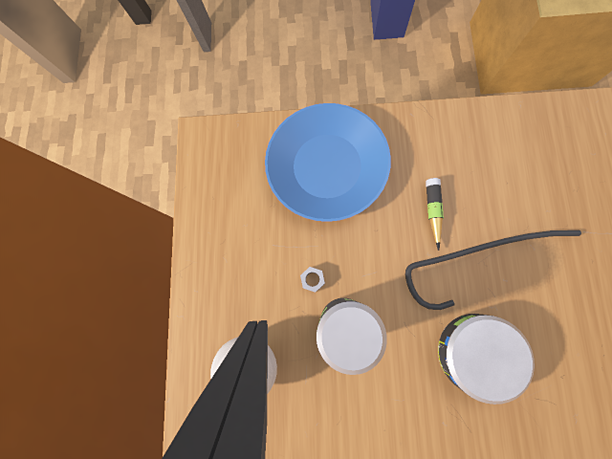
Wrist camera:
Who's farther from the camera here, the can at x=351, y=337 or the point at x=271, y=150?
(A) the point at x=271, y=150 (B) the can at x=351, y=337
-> (A)
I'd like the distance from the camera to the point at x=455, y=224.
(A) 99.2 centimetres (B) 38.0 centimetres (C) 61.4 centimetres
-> (B)
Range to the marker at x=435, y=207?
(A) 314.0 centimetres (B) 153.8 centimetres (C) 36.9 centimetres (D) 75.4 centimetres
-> (C)
